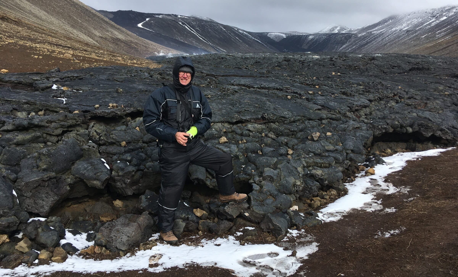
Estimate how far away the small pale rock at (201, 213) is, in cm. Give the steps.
Edges: (193, 209), (206, 217)
Real span ≈ 31.2 cm
Span in pixels = √((206 - 193)² + (217 - 209)²) = 15 px
Focal length ≈ 260 px
Distance = focal length × real span / span in pixels = 260 × 31.2 / 15 = 540.8 cm
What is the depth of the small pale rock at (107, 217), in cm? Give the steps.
Edges: (99, 218), (115, 215)
Real span ≈ 31.9 cm
Span in pixels = √((115 - 99)² + (218 - 215)²) = 16 px
Distance = focal length × real span / span in pixels = 260 × 31.9 / 16 = 518.4 cm
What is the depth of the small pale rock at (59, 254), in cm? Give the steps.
Edges: (51, 258), (67, 258)
Real span ≈ 23.7 cm
Span in pixels = 67 - 51 = 16 px
Distance = focal length × real span / span in pixels = 260 × 23.7 / 16 = 385.1 cm
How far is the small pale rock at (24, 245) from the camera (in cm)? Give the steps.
Edges: (15, 249), (29, 240)
Real span ≈ 25.4 cm
Span in pixels = √((29 - 15)² + (249 - 240)²) = 17 px
Distance = focal length × real span / span in pixels = 260 × 25.4 / 17 = 388.5 cm
